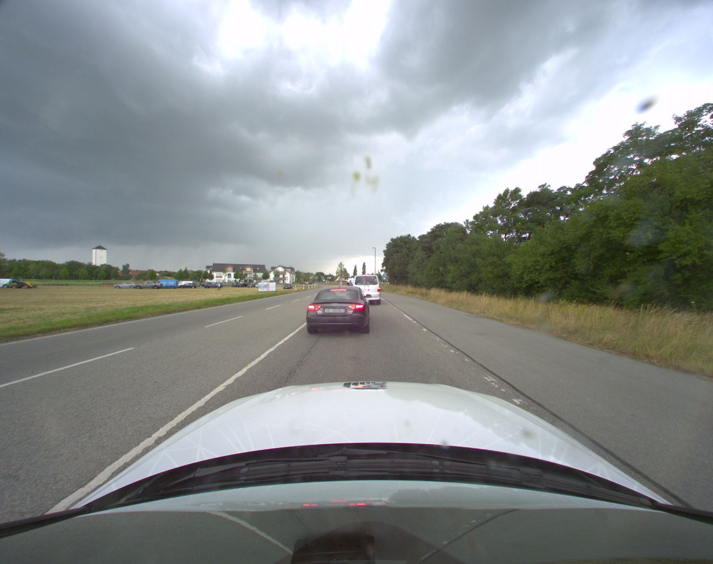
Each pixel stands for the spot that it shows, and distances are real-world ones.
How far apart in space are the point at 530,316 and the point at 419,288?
23.1 m

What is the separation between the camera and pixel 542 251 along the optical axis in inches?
619

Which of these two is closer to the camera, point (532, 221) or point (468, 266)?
point (468, 266)

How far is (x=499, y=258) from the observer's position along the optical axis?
2178 cm

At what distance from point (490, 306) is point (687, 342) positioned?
8.05 meters

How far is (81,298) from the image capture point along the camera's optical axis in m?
34.9

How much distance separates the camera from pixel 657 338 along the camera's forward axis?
6.12 m

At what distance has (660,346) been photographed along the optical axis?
589 cm

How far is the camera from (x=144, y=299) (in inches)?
1326

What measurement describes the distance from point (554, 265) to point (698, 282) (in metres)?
5.69

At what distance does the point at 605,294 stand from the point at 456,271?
1422cm

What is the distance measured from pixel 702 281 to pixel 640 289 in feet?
5.51

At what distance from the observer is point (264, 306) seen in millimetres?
17116

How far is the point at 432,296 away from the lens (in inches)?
966

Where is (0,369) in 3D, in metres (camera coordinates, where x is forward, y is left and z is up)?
(4.90, 6.63, -1.61)

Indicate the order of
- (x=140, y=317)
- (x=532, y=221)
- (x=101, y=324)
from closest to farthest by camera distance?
(x=101, y=324) < (x=140, y=317) < (x=532, y=221)

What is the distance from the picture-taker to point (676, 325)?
637 cm

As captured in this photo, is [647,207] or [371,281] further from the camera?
[371,281]

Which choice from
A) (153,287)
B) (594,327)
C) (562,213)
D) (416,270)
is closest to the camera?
(594,327)

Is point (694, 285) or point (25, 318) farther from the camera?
point (25, 318)

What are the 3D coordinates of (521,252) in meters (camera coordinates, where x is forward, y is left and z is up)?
(17.95, -10.77, 1.84)

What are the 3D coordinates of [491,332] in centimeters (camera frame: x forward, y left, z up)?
(824, -400, -157)

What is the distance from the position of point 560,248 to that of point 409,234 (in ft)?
185
